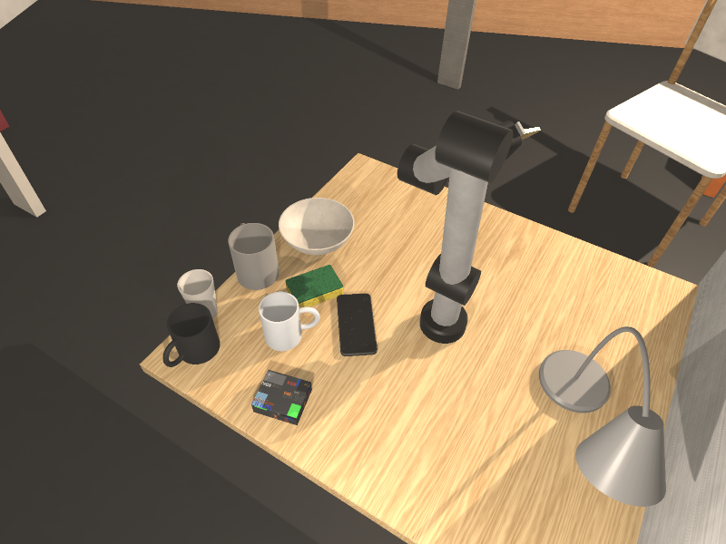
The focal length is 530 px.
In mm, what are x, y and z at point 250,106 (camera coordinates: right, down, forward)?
(-577, -846, 2686)

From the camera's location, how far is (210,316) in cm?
93.5

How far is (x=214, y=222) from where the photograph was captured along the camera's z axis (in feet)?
6.969

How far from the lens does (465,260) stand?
2.758 feet

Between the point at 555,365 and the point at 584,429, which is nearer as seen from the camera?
the point at 584,429

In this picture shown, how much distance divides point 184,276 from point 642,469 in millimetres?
792

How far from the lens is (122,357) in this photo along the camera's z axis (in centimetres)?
170.4

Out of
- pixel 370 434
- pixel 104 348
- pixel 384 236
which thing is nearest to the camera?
pixel 370 434

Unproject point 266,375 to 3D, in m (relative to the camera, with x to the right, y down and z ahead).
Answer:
(-0.170, 0.183, 0.923)

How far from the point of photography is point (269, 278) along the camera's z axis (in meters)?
1.077

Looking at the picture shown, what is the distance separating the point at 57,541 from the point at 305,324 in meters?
0.958

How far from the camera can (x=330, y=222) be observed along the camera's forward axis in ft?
3.956

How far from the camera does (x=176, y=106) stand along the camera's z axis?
2.670 metres

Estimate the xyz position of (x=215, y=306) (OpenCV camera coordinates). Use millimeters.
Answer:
(-287, 68, 1023)

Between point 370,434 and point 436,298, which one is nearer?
point 370,434

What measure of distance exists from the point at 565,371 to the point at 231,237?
68.4 cm

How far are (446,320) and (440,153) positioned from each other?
0.403 metres

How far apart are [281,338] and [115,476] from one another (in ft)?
2.809

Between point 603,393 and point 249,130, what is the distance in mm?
2099

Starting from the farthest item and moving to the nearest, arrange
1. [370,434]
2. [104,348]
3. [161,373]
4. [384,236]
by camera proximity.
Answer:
[104,348] > [384,236] > [161,373] > [370,434]

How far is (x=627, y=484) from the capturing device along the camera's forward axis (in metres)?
0.623

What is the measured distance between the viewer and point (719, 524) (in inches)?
22.74
